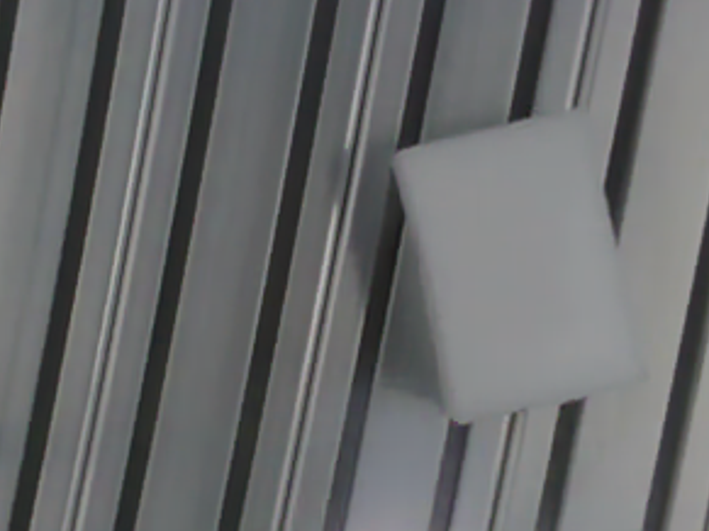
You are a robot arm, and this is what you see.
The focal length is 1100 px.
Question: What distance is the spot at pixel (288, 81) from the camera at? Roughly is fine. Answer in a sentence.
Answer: Looking through the camera, the spot at pixel (288, 81) is about 42 cm away.

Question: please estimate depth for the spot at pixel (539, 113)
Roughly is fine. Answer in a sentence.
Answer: In this image, the depth of the spot at pixel (539, 113) is roughly 42 cm.

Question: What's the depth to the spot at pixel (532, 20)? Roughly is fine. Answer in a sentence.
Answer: In camera coordinates, the spot at pixel (532, 20) has a depth of 42 cm.

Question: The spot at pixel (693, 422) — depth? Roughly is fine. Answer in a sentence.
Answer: The spot at pixel (693, 422) sits 43 cm from the camera.

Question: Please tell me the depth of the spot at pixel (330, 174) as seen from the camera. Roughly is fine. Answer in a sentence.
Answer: From the look of it, the spot at pixel (330, 174) is 42 cm from the camera.

